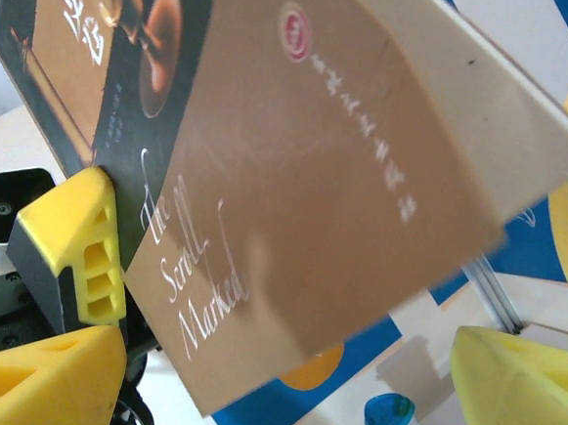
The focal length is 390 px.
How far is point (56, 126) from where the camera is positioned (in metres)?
0.163

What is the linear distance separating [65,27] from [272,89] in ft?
0.330

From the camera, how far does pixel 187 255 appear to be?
11.4cm

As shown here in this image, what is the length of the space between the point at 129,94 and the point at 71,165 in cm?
7.1

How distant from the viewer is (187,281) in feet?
0.388

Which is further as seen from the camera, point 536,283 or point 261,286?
point 536,283

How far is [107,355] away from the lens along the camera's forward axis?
86 mm

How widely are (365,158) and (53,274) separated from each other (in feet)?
0.411

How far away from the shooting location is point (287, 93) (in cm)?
7.2

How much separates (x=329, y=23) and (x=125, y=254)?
0.121 metres

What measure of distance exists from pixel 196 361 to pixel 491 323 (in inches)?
37.17

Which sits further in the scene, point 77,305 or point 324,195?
point 77,305

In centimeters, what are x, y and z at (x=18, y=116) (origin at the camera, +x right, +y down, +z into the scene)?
(-48.0, -17.3, 68.3)

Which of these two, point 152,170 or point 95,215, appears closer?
point 152,170

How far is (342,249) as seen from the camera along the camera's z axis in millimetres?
73

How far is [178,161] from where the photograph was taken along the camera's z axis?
0.341ft

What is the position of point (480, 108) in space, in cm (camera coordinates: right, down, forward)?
(2.7, -1.4, 5.3)

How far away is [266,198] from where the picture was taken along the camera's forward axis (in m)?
0.084

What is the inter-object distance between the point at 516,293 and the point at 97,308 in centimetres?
91.1

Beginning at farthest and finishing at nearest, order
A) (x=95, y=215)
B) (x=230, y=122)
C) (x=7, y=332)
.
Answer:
(x=7, y=332)
(x=95, y=215)
(x=230, y=122)

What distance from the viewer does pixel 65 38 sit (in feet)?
0.434

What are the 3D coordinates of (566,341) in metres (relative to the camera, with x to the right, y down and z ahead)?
(0.550, 0.251, 0.745)

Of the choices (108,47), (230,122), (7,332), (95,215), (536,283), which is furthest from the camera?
(536,283)
